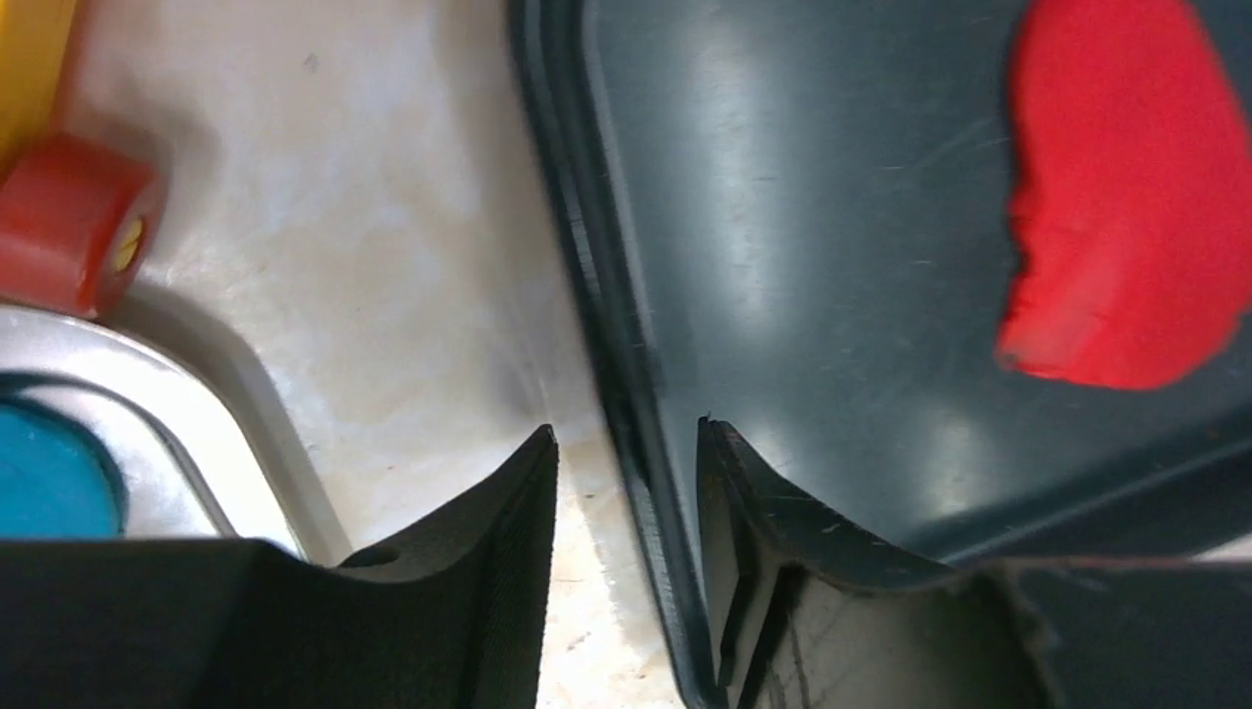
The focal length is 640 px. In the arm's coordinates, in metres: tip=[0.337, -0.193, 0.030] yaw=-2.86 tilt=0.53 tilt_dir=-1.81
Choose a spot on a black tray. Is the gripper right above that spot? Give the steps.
Black tray: pixel (775, 148)
Spot straight below the gripper: (621, 409)
Offset right in the picture ≈ 0.035 m
Offset up in the picture ≈ 0.063 m
Picture right, in the arm's axes = (cos(yaw), sin(yaw)) = (cos(-2.86), sin(-2.86)) = (-0.961, -0.278)
Picture up, in the arm's axes = (-sin(yaw), cos(yaw)) = (0.278, -0.961)
Move = offset right × picture right + offset up × picture up = 0.035 × (-0.961, -0.278) + 0.063 × (0.278, -0.961) = (-0.016, -0.070) m
Target = tip + move = (0.337, -0.193) + (-0.016, -0.070) = (0.321, -0.263) m
Length of the move = √((-0.016)² + (-0.070)²) = 0.072 m
Lined up (within 0.02 m)? 0.072 ≥ 0.02, so no
